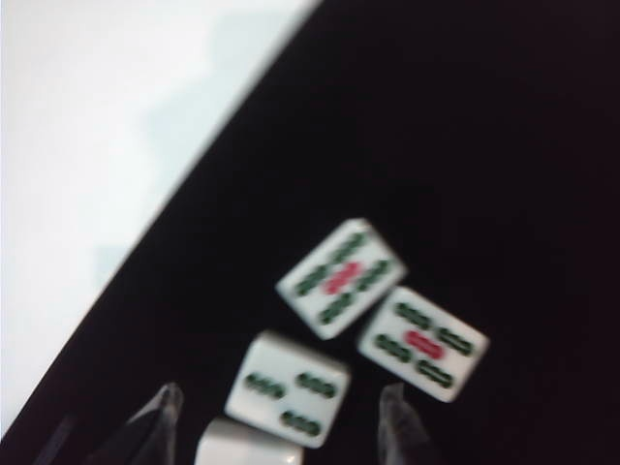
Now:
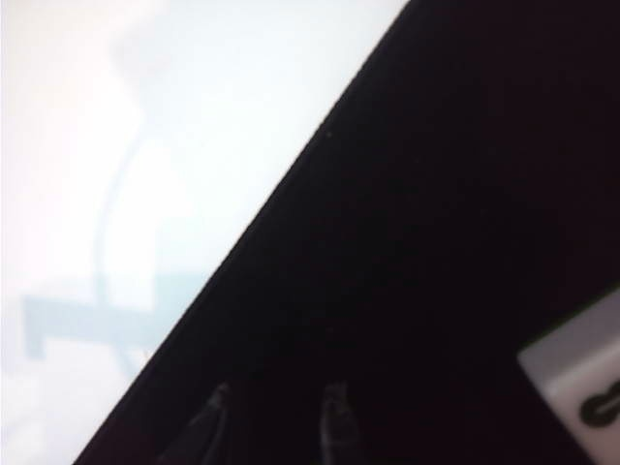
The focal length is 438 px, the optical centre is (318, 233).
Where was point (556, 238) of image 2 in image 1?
[293, 222]
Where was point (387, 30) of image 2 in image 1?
[212, 131]
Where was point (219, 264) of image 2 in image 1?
[130, 256]
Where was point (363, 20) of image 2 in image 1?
[200, 126]
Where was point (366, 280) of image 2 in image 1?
[208, 252]
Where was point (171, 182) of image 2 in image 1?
[101, 212]
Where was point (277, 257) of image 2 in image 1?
[162, 246]
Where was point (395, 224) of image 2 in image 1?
[221, 222]
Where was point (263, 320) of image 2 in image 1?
[155, 281]
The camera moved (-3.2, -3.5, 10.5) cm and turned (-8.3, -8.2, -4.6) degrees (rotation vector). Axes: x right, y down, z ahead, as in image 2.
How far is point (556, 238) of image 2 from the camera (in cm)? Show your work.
Match in image 1: (293, 222)
Lens distortion: small
Without the rotation = (293, 222) rotated by (8.3, 8.2, 4.6) degrees = (360, 158)
Shift in x = 360 - 556 = -196 px
Pixels from centre = 360 - 318 = 42 px
Depth = (focal length * move right - pixels from centre * move ahead) / shift = (438 * (-3.2) - 42 * 10.5) / (-196) = (-1401.6 - 441) / (-196) = -1842.6 / (-196) = 9.4 cm
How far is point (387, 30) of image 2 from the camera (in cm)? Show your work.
Match in image 1: (212, 131)
Lens distortion: small
Without the rotation = (212, 131) rotated by (8.3, 8.2, 4.6) degrees = (284, 58)
Shift in x = 284 - 387 = -103 px
Pixels from centre = 284 - 318 = -34 px
Depth = (focal length * move right - pixels from centre * move ahead) / shift = (438 * (-3.2) - (-34) * 10.5) / (-103) = (-1401.6 - (-357)) / (-103) = -1044.6 / (-103) = 10.1 cm
